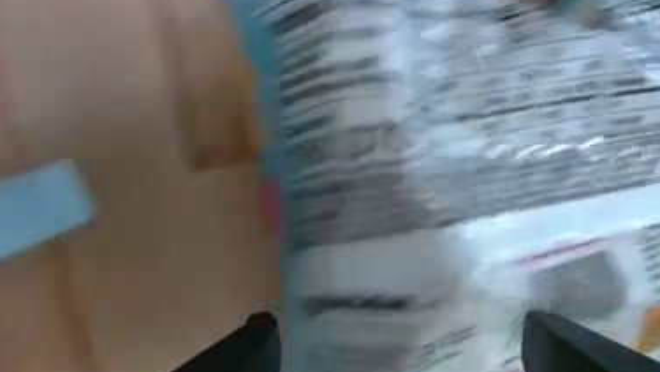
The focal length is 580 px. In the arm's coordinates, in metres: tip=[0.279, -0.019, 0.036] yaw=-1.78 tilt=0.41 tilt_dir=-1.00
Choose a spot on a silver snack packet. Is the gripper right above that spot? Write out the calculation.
Silver snack packet: at (488, 198)
Going straight down, the gripper lands at: (411, 343)
Offset right in the image ~ 0.016 m
Offset up in the image ~ 0.029 m
Image right, in the arm's axes = (cos(yaw), sin(yaw)) = (cos(-1.78), sin(-1.78)) = (-0.208, -0.978)
Image up, in the arm's axes = (-sin(yaw), cos(yaw)) = (0.978, -0.208)
Move = offset right * image right + offset up * image up = 0.016 * (-0.208, -0.978) + 0.029 * (0.978, -0.208) = (0.025, -0.022) m
Target = tip + move = (0.279, -0.019) + (0.025, -0.022) = (0.304, -0.041) m
Length of the move = sqrt(0.025**2 + (-0.022)**2) = 0.033 m
Lined up (within 0.02 m)? 0.033 >= 0.02, so no
